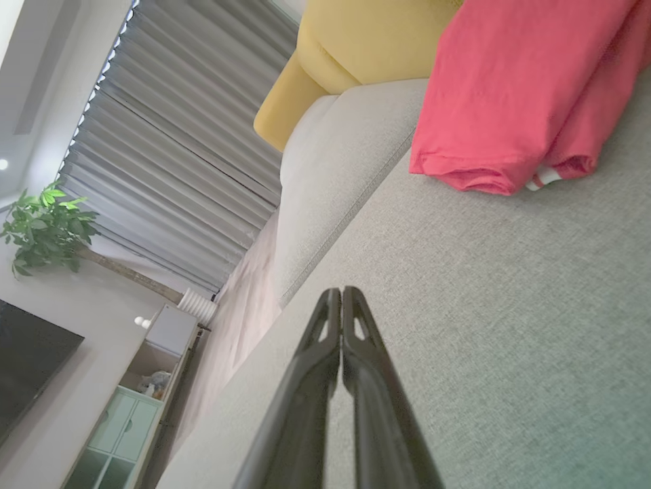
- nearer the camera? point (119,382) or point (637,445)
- Between point (637,445) and point (119,382), the nearer to the camera turns out to be point (637,445).
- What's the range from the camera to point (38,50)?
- Judging by eye, point (38,50) is 2747 mm from the camera.
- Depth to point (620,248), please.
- Point (620,248) appears at a camera distance of 136 mm.
